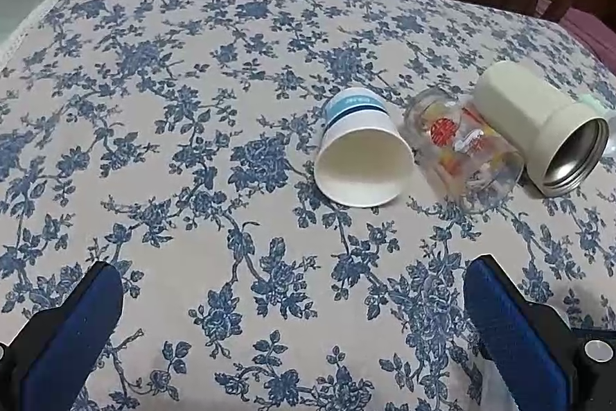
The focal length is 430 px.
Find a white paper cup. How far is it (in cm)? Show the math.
Position in the image: (362, 163)
Edge pixels: (321, 140), (413, 157)
Size in the image = sqrt((413 - 321)^2 + (157 - 140)^2) = 94 px
Actual size ≈ 6.7 cm
Distance = focal length * actual size / size in the image = 430 * 6.7 / 94 = 30.6 cm
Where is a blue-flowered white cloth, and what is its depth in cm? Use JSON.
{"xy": [281, 405], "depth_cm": 19.9}
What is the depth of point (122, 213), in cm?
28.4
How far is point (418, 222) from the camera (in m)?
0.315
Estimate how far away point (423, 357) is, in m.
0.229
